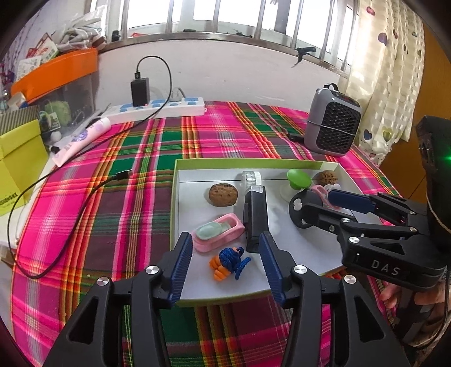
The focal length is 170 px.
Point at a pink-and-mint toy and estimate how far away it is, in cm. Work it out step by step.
Location: (213, 235)
Opposite edges: (212, 221), (222, 245)
Apparent size = sqrt((222 - 212)**2 + (245 - 221)**2) = 26 px
True size ~ 2.3 cm
Depth = focal length * true size / apparent size = 170 * 2.3 / 26 = 15.0 cm
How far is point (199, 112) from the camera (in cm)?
36.1
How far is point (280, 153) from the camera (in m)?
0.288
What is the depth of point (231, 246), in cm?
15.4
